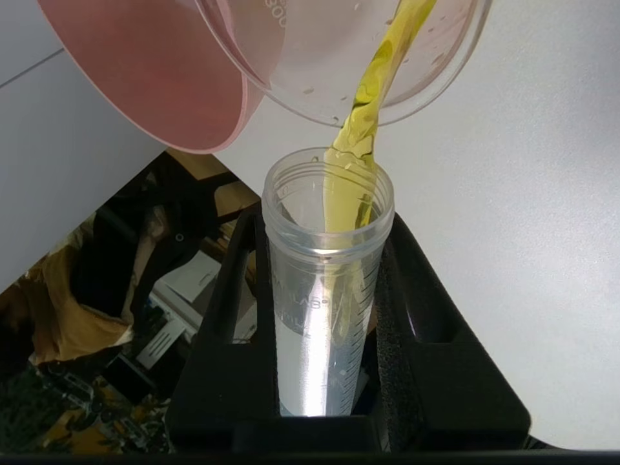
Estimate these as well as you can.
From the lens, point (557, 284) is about 265 mm away.
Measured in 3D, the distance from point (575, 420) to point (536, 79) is 309 mm.
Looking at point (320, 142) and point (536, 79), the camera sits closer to point (536, 79).
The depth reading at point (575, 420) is 361 mm.
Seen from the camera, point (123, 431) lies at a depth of 2516 mm.
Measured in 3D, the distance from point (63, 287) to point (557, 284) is 1109 mm.
